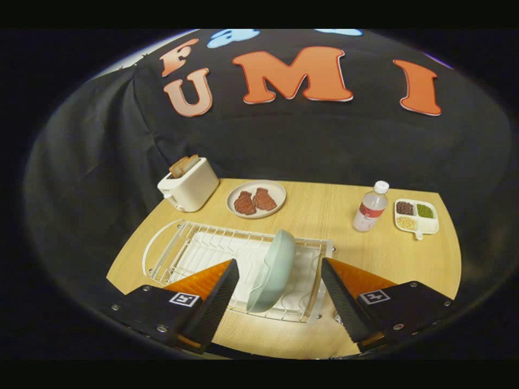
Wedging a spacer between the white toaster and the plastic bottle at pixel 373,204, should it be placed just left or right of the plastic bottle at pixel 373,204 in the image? left
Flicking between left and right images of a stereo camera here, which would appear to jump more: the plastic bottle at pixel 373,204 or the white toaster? the plastic bottle
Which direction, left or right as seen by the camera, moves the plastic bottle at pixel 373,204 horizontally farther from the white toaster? right
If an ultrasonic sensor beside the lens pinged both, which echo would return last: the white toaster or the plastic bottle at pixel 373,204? the white toaster
